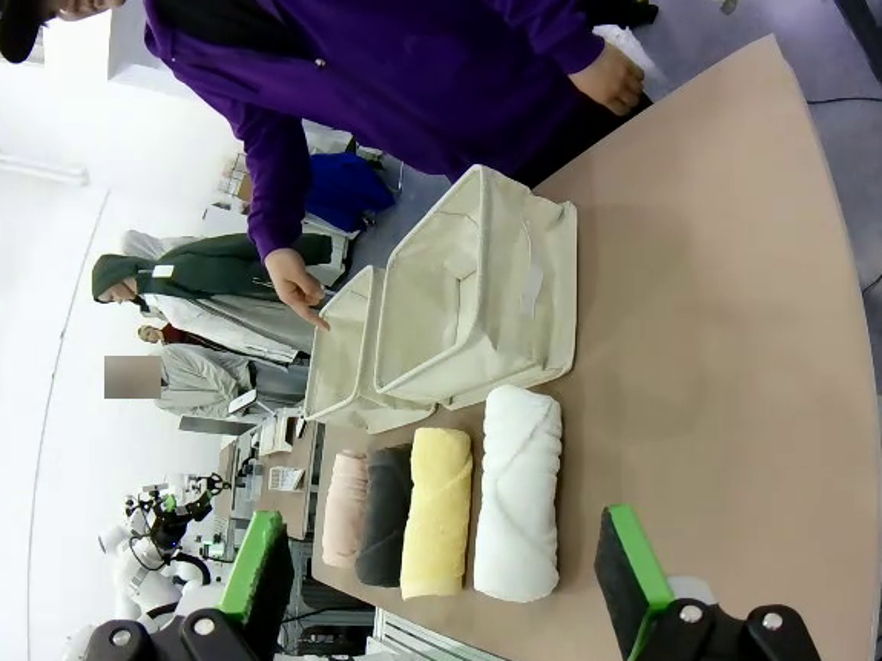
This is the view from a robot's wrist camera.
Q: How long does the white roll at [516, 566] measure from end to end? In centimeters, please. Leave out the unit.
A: 21.2
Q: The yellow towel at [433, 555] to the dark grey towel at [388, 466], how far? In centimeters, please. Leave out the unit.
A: 19.3
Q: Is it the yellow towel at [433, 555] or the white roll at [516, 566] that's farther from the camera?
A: yellow towel
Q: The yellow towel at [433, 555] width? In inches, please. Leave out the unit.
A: 2.9
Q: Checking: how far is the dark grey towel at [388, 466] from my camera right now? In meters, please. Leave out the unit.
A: 0.819
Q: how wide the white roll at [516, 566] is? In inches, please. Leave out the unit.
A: 2.8
